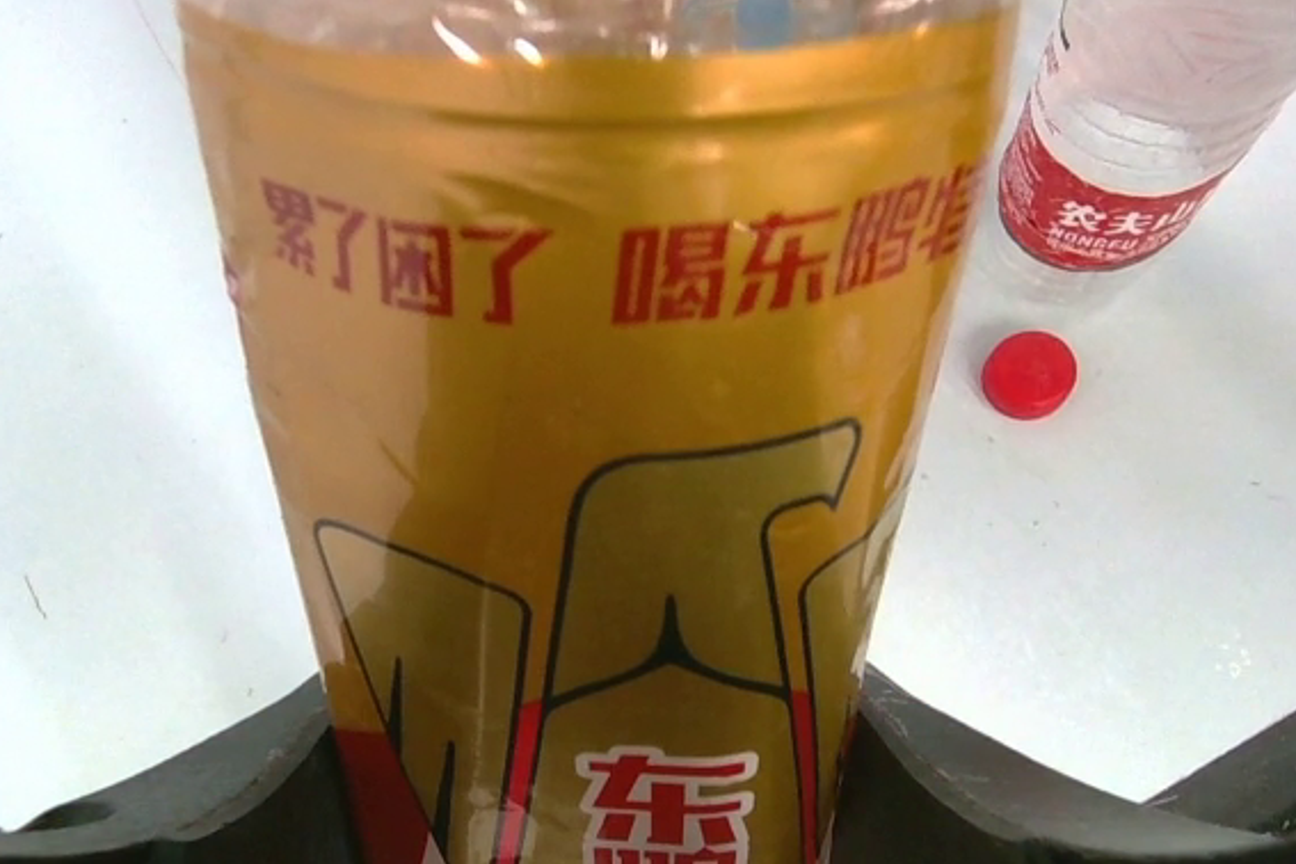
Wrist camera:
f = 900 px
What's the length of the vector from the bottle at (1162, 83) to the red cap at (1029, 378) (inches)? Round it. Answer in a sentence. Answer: The distance is about 5 inches.
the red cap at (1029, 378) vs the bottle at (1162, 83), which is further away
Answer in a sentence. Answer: I think the red cap.
